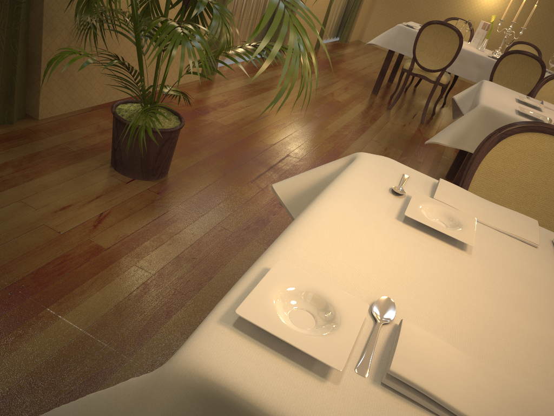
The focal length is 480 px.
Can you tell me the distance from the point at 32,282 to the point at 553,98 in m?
3.59

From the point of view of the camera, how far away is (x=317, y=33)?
1744mm

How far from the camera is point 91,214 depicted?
2024 millimetres

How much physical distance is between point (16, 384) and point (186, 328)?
529 mm

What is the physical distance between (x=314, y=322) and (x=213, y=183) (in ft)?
6.29

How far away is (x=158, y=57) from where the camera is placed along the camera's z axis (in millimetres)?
2219

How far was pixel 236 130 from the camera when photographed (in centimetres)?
328

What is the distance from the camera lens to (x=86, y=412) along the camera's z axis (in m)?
0.60

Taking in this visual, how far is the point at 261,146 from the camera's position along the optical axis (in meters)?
3.17

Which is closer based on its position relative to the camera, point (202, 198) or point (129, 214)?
point (129, 214)

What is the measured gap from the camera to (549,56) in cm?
748

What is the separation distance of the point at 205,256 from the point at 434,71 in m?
3.60

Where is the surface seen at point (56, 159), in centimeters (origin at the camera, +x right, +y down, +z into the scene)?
(-106, -23, 231)

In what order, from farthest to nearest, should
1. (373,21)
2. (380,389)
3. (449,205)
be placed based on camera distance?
(373,21) → (449,205) → (380,389)

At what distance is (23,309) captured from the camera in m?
1.51

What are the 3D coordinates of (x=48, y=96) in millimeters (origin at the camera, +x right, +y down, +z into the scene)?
(-1227, -601, 2581)

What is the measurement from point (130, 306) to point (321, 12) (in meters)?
5.33

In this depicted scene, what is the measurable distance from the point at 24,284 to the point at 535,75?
446 cm

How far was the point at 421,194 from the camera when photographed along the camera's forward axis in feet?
3.88

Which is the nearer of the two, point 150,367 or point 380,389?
point 380,389

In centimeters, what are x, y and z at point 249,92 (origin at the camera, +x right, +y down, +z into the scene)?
(-24, -98, 409)

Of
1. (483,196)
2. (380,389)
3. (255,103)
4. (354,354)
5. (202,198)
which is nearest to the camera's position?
(380,389)

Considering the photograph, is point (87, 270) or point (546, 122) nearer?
point (87, 270)
